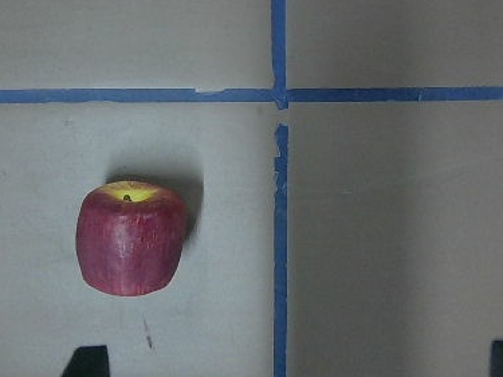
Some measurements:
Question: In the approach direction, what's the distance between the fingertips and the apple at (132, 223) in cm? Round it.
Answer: 24 cm

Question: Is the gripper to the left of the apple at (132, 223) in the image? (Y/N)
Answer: N

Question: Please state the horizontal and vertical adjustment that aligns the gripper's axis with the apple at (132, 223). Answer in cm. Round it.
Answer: left: 9 cm, then down: 3 cm

